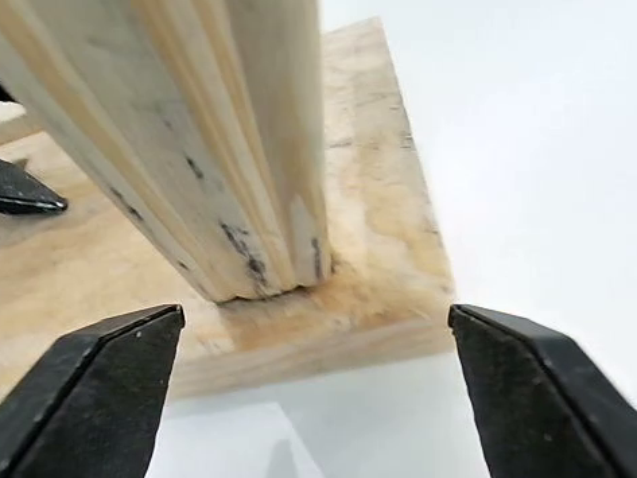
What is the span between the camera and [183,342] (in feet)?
0.393

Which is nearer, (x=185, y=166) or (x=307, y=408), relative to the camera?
(x=185, y=166)

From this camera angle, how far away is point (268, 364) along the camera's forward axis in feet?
0.393

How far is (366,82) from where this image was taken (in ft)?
0.551

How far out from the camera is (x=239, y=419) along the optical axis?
125 mm

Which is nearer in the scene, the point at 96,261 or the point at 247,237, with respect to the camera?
the point at 247,237

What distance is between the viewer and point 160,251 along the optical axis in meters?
0.100

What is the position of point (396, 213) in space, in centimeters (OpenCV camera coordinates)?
(2.4, -0.8, 12.8)

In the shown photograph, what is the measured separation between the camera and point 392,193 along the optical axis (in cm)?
13.3

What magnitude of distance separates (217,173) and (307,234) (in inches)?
1.18

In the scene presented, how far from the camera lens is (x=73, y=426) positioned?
0.188 feet

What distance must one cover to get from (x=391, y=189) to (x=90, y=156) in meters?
0.086

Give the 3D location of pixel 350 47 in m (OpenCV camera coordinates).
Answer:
(0.014, -0.079, 0.183)

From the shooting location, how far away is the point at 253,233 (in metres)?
0.094

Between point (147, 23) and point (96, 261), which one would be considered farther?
point (96, 261)

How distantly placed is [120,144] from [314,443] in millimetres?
94

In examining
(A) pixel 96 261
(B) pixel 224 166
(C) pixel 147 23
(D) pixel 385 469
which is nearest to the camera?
(C) pixel 147 23

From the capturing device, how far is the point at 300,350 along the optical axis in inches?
4.57

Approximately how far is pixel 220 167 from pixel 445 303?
2.70 inches

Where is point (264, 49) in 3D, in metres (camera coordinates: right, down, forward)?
(-0.008, -0.028, 0.065)

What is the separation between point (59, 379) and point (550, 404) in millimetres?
74

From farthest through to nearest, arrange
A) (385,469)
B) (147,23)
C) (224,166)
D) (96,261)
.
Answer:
(96,261)
(385,469)
(224,166)
(147,23)

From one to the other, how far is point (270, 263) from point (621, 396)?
0.247 feet
